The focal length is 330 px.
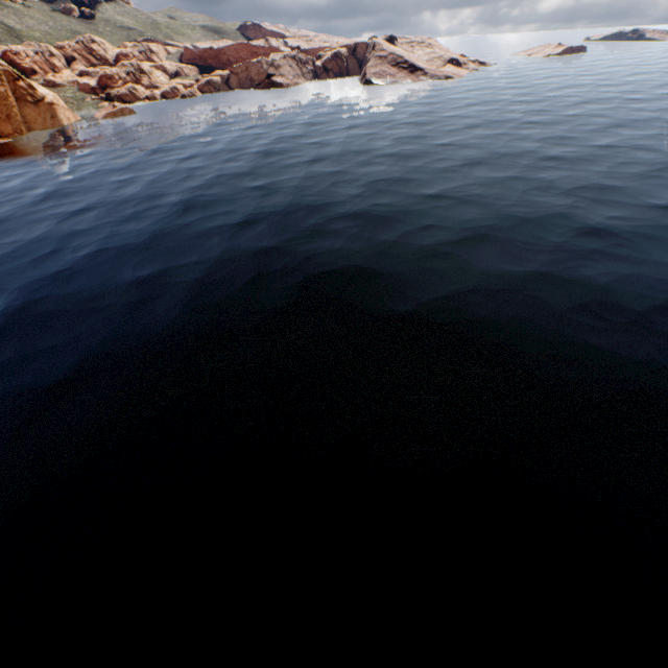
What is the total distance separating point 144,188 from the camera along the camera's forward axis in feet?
134

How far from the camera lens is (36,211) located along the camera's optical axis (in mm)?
37250

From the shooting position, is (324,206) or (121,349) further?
(324,206)

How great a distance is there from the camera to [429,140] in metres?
50.2

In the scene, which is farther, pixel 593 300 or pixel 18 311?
pixel 18 311

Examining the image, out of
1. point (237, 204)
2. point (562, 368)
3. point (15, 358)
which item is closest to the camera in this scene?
point (562, 368)

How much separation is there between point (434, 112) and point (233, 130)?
39299 mm

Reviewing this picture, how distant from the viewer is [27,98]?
72.0 m

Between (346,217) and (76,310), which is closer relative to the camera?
(76,310)

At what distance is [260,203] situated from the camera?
35.2m

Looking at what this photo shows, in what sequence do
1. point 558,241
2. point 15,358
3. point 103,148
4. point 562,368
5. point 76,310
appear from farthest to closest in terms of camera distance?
point 103,148 > point 558,241 > point 76,310 > point 15,358 > point 562,368

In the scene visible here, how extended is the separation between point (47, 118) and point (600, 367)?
111 m

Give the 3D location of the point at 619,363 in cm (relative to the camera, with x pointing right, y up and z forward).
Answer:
(1414, -147, 1655)

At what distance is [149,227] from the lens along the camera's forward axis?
32219 mm

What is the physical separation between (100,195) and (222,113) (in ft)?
174

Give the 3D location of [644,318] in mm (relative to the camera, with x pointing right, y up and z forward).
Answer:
(17490, 852, 18812)

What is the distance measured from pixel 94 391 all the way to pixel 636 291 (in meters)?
31.7

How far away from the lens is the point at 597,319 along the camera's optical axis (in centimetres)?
1902

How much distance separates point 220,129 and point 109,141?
20.6 meters

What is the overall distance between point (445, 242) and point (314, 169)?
78.7 ft

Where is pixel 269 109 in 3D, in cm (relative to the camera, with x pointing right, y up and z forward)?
(-1534, 5375, 7981)

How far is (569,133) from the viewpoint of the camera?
160 feet

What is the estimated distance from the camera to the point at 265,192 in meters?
37.5
